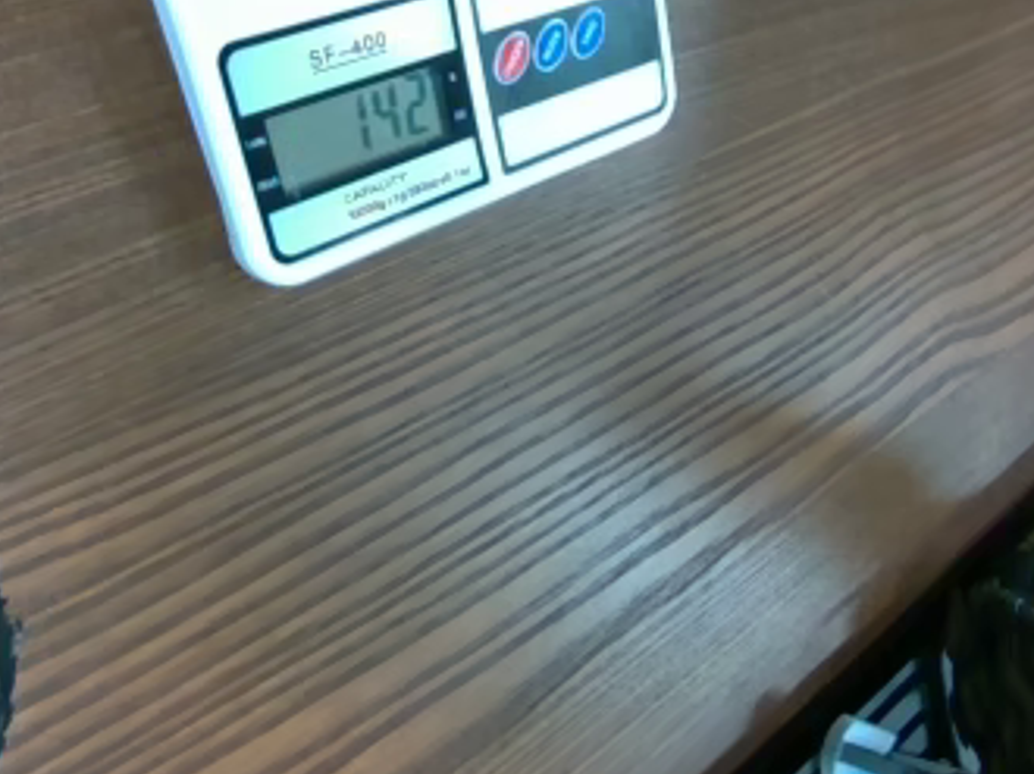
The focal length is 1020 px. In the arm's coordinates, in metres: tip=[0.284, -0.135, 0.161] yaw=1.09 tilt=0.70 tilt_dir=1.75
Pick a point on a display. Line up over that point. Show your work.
Display: pixel (361, 126)
Going straight down, the gripper lands at: (94, 378)
Error right in the picture ≈ 0.062 m
Error up in the picture ≈ 0.062 m
Picture right, in the arm's axes = (cos(yaw), sin(yaw)) = (cos(1.09), sin(1.09)) = (0.462, 0.887)
Picture up, in the arm's axes = (-sin(yaw), cos(yaw)) = (-0.887, 0.462)
Move = error right × picture right + error up × picture up = 0.062 × (0.462, 0.887) + 0.062 × (-0.887, 0.462) = (-0.026, 0.084) m
Goal = tip + move = (0.284, -0.135) + (-0.026, 0.084) = (0.258, -0.051) m
Length of the move = √((-0.026)² + 0.084²) = 0.088 m
Lined up to begin with (within 0.02 m)? 0.088 ≥ 0.02, so no
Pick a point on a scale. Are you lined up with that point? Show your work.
Scale: pixel (418, 61)
Going straight down, the gripper lands at: (94, 378)
Error right in the picture ≈ 0.077 m
Error up in the picture ≈ 0.080 m
Picture right, in the arm's axes = (cos(yaw), sin(yaw)) = (cos(1.09), sin(1.09)) = (0.462, 0.887)
Picture up, in the arm's axes = (-sin(yaw), cos(yaw)) = (-0.887, 0.462)
Move = error right × picture right + error up × picture up = 0.077 × (0.462, 0.887) + 0.080 × (-0.887, 0.462) = (-0.035, 0.105) m
Goal = tip + move = (0.284, -0.135) + (-0.035, 0.105) = (0.249, -0.030) m
Length of the move = √((-0.035)² + 0.105²) = 0.111 m
Lined up (within 0.02 m)? 0.111 ≥ 0.02, so no
